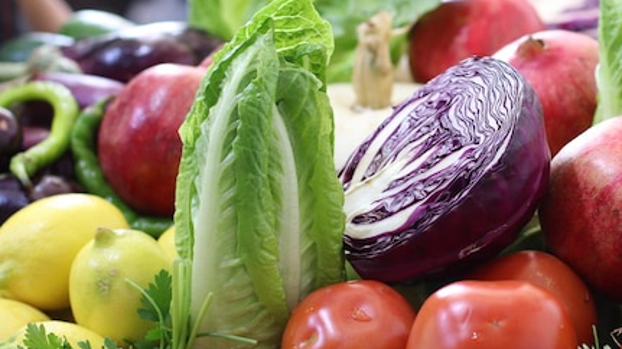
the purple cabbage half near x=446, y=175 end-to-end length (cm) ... 13.5
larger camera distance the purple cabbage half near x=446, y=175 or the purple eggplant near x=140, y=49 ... purple eggplant
